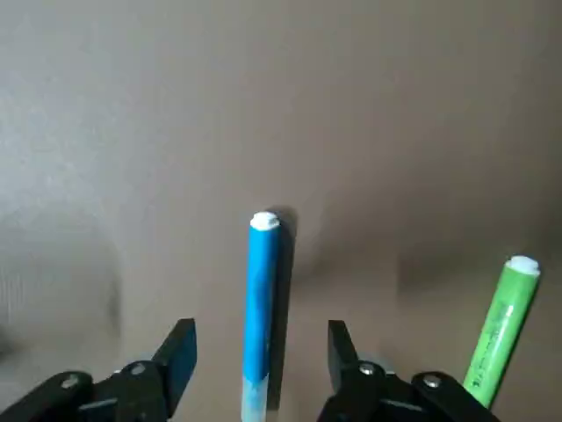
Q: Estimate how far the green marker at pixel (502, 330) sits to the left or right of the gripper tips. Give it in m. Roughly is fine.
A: 0.13 m to the right
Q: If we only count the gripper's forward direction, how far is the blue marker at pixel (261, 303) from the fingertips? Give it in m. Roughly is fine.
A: 0.03 m
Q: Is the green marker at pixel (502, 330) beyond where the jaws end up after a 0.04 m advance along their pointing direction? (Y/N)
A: N
